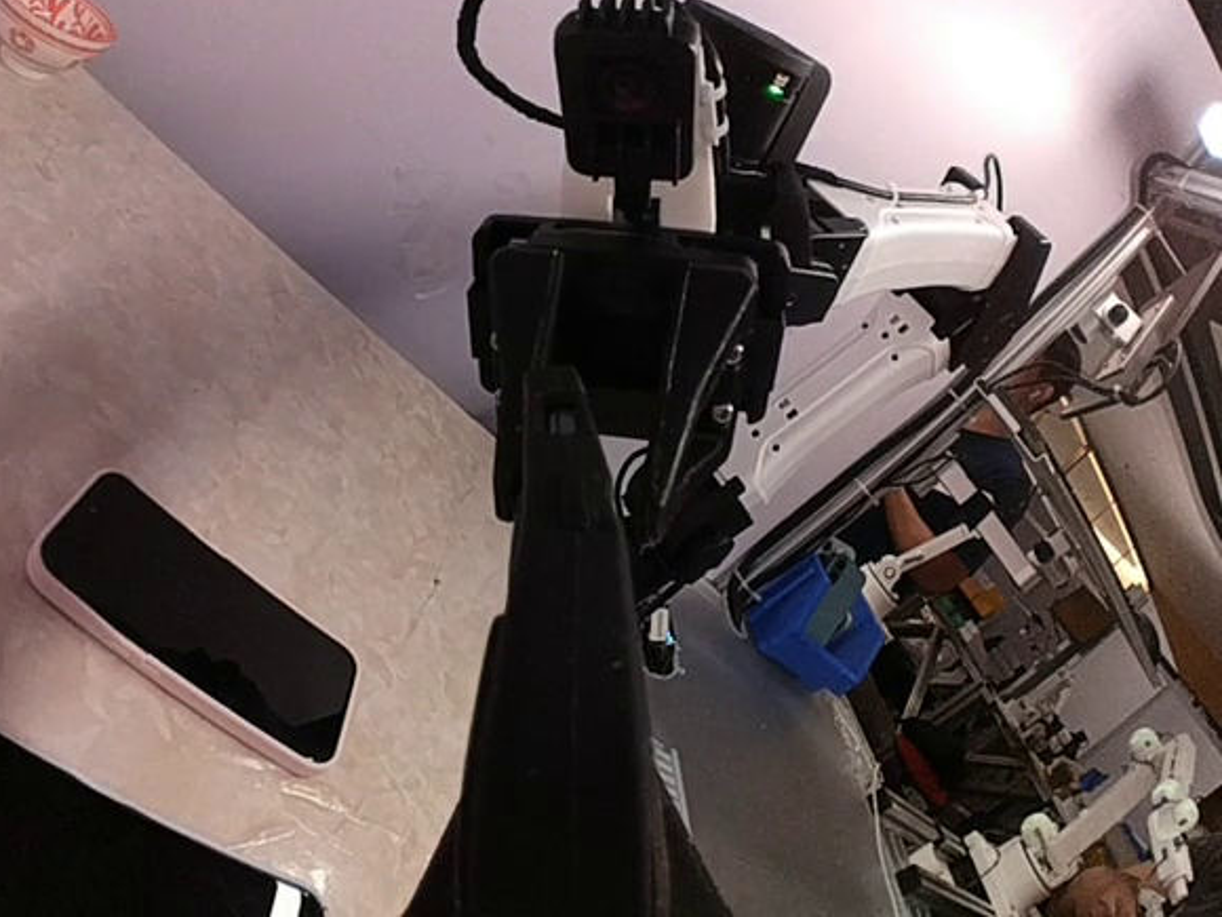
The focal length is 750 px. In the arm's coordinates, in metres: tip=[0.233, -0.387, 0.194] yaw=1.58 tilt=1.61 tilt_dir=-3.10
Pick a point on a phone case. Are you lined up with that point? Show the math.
Phone case: at (38, 574)
Going straight down, the gripper lands: below the image
Gap right in the image ≈ -0.098 m
Gap up in the image ≈ 0.119 m
Image right, in the arm's axes = (cos(yaw), sin(yaw)) = (cos(1.58), sin(1.58)) = (-0.009, 1.000)
Image up, in the arm's axes = (-sin(yaw), cos(yaw)) = (-1.000, -0.009)
Move = gap right · image right + gap up · image up = -0.098 · (-0.009, 1.000) + 0.119 · (-1.000, -0.009) = (-0.118, -0.099) m
Goal = tip + move = (0.233, -0.387) + (-0.118, -0.099) = (0.115, -0.486) m
Length of the move = √((-0.118)² + (-0.099)²) = 0.154 m
Lined up (within 0.02 m)? 0.154 ≥ 0.02, so no
